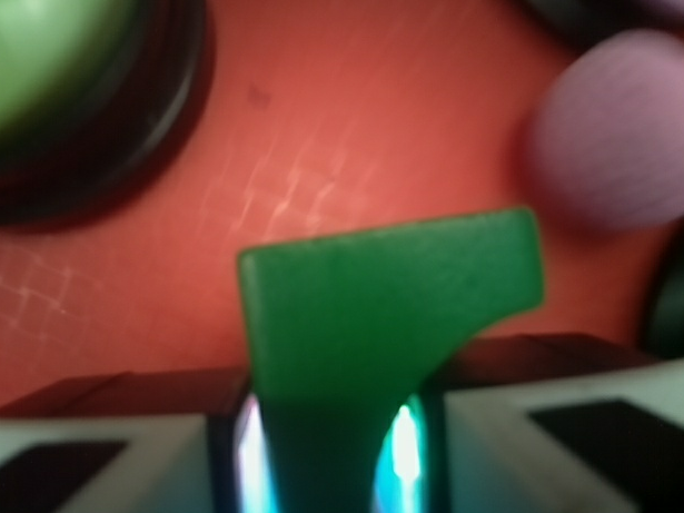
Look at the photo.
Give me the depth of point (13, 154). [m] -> 0.066
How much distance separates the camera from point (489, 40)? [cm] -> 11.0
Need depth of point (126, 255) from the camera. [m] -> 0.091
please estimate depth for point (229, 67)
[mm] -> 97
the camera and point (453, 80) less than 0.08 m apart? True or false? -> false
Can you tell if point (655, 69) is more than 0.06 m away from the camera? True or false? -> true
